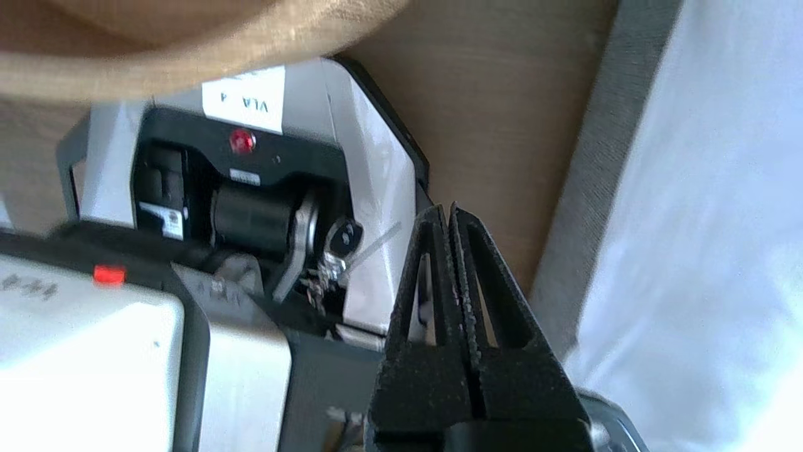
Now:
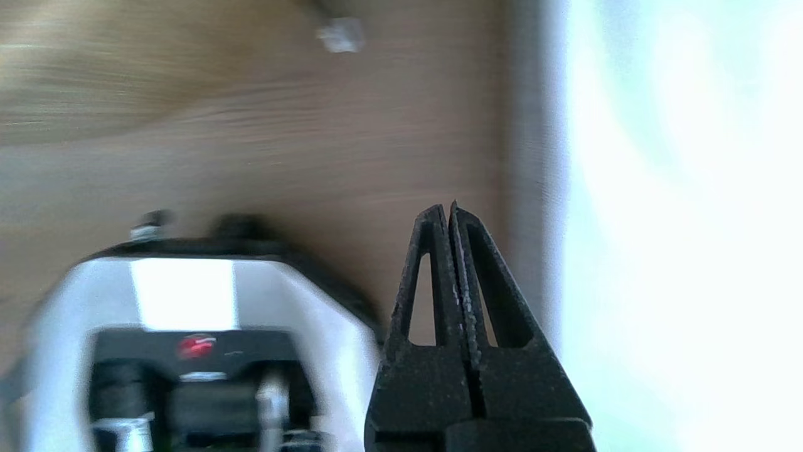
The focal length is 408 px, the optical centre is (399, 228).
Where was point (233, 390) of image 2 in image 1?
[272, 206]
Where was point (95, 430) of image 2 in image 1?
[138, 210]
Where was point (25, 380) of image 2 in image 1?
[82, 144]
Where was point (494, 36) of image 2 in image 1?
out of view
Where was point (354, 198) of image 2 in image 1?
[426, 45]
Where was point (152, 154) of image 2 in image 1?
out of view
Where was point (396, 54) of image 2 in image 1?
out of view
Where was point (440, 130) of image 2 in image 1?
out of view
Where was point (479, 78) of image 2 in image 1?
out of view
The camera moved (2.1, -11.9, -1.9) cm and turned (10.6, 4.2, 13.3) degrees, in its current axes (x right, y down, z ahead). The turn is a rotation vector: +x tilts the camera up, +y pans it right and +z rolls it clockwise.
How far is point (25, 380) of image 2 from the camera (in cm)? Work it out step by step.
Same point in image 1: (82, 144)
Lens distortion: small
Without the rotation = (82, 144) rotated by (-10.6, -4.2, -13.3) degrees = (30, 300)
Shift in y = 300 - 380 = -80 px
Pixels from centre = 300 - 228 = 72 px
Depth = (focal length * move down - pixels from centre * move ahead) / shift = (408 * (-11.9) - 72 * (-1.9)) / (-80) = (-4855.2 - (-136.8)) / (-80) = -4718.4 / (-80) = 59.0 cm
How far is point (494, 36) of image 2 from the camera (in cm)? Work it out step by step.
Same point in image 1: out of view, so can't triangulate
Estimated depth ≈ 67.2 cm
